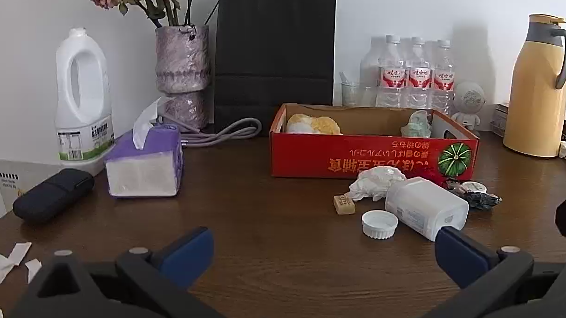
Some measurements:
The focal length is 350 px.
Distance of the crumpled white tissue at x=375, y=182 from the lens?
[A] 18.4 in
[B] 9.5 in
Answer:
A
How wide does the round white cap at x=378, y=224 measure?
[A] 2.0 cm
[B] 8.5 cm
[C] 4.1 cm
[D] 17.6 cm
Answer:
C
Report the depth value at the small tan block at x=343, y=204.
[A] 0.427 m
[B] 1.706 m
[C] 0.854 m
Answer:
A
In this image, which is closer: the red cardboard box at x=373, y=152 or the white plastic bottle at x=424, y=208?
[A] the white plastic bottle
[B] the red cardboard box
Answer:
A
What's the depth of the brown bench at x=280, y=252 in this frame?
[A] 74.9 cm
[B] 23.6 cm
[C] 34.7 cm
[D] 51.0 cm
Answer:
C
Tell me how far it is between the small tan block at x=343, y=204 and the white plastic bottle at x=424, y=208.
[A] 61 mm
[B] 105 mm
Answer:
B
